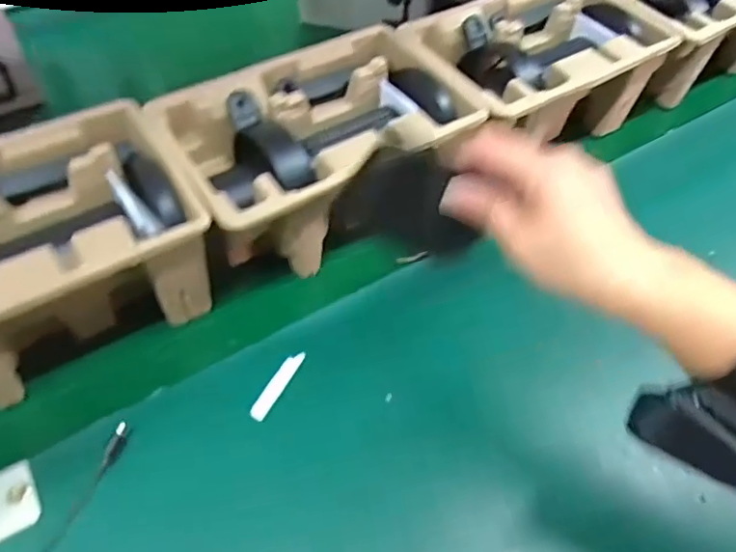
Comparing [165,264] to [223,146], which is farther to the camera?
[223,146]

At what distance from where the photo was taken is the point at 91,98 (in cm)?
108.4

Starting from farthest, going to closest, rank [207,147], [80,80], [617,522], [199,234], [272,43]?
1. [272,43]
2. [80,80]
3. [207,147]
4. [617,522]
5. [199,234]

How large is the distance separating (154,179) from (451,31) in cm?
29.2

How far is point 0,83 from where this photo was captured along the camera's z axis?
0.54 metres

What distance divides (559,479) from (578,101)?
359 mm

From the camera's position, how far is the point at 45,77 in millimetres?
1030

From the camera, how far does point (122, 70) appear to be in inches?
43.61

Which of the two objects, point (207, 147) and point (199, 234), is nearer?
point (199, 234)

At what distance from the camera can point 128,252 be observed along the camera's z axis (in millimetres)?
349

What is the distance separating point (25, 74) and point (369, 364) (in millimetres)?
434

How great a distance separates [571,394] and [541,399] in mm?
23

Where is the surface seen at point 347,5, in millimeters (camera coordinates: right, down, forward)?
(-24, -319, 691)

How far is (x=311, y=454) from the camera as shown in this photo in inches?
17.01

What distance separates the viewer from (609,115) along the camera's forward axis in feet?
1.93

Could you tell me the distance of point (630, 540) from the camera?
1.342 feet

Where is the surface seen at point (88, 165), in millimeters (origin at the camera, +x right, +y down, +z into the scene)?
(-190, -75, 399)

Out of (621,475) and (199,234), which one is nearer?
(199,234)

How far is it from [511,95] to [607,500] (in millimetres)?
320

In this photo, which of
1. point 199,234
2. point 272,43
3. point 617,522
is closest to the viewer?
point 199,234

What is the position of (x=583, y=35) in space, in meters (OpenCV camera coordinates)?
(0.212, -0.237, 0.577)

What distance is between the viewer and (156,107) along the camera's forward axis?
44.0 centimetres

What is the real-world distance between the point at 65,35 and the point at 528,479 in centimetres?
104.9
